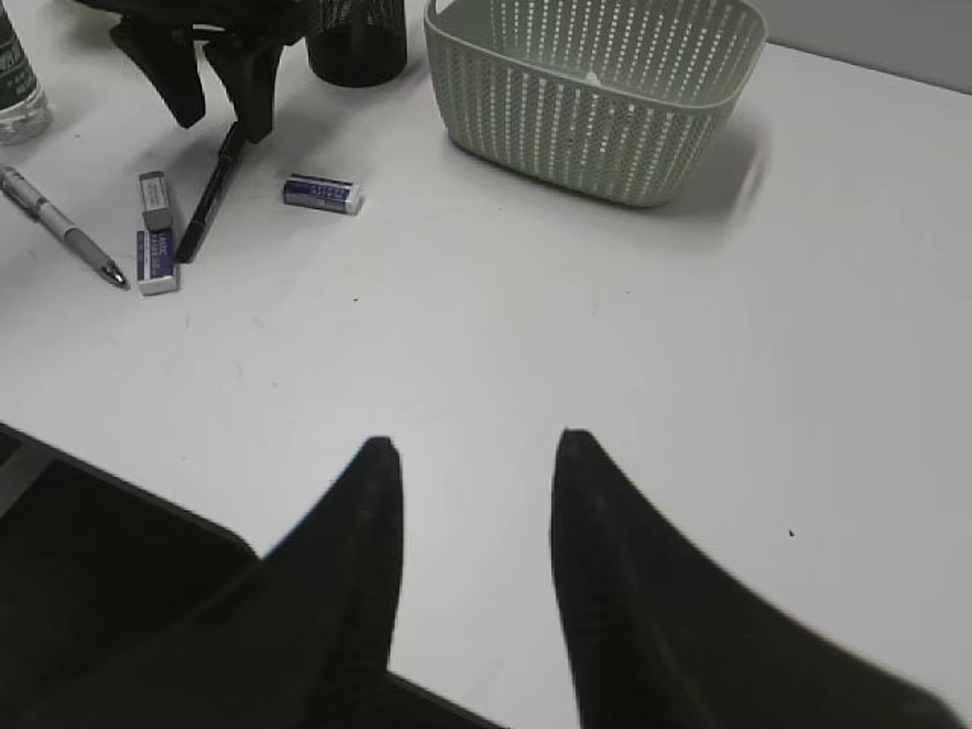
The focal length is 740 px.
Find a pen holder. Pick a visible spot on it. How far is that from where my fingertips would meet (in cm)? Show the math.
Where the fingertips would meet: at (482, 493), depth ≈ 12.1 cm
Pen holder: at (356, 37), depth ≈ 54.7 cm
Forward = object depth - fingertip depth = 54.7 - 12.1 = 42.6 cm
Right of the fingertips ≈ -9.6 cm
Down from the fingertips ≈ -24.4 cm
Straight-line distance = √(forward² + right² + down²) = √(42.6² + (-9.6)² + (-24.4)²) = 50.0 cm
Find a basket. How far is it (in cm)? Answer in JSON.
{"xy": [599, 97], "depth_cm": 43.2}
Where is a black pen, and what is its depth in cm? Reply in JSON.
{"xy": [234, 143], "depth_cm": 50.8}
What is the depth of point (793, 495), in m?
0.37
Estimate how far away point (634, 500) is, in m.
0.10
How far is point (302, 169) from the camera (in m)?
0.51
